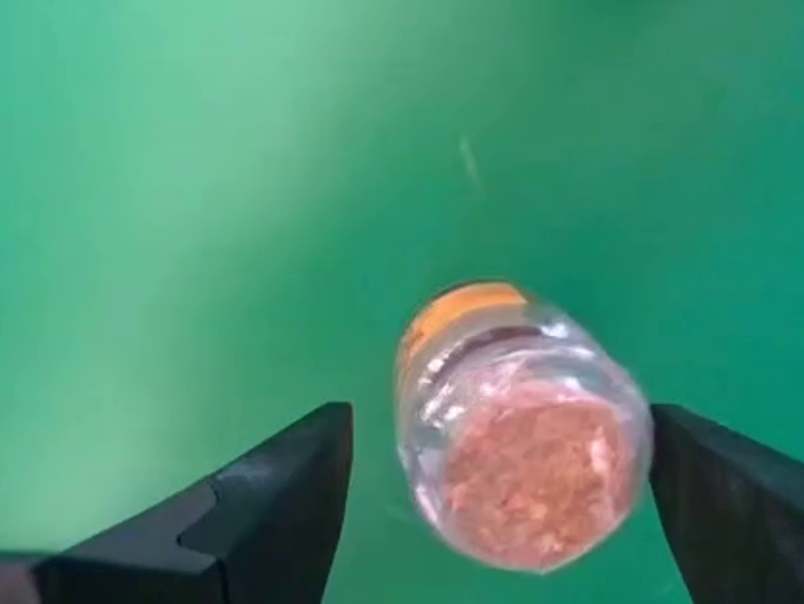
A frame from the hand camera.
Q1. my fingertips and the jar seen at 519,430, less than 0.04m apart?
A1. yes

